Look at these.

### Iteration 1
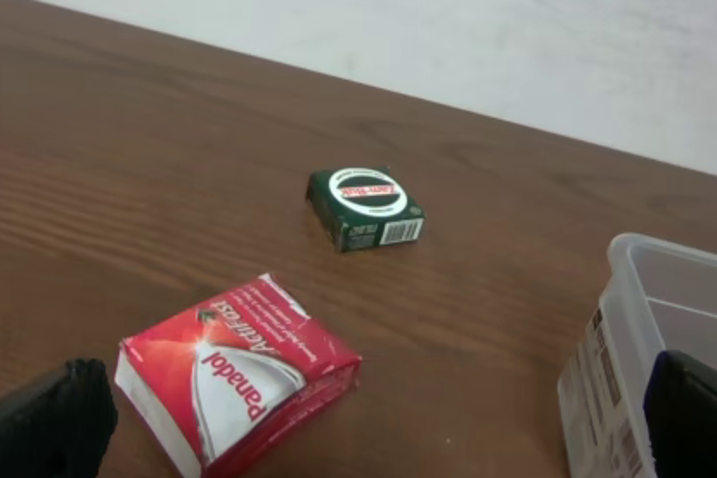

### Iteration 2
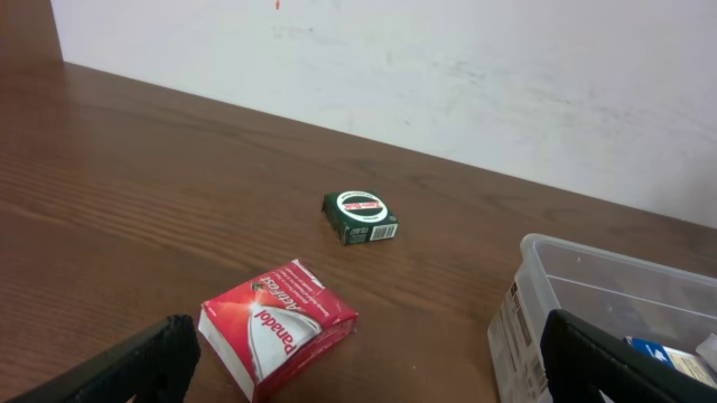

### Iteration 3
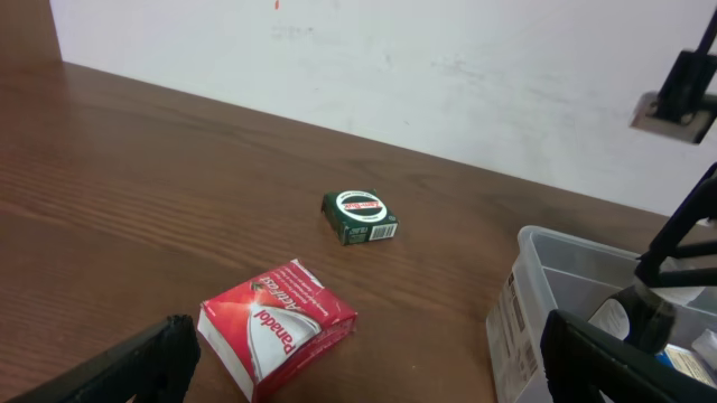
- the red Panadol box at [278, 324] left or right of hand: Left.
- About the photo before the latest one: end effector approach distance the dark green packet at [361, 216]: 26.2cm.
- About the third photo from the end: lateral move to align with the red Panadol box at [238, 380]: Left by 5.3cm.
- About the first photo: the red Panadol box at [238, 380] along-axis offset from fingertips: 10.5cm.
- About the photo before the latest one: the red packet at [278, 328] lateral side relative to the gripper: Left.
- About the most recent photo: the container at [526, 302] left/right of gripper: Right.
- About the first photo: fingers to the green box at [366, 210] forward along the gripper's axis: 25.9cm.
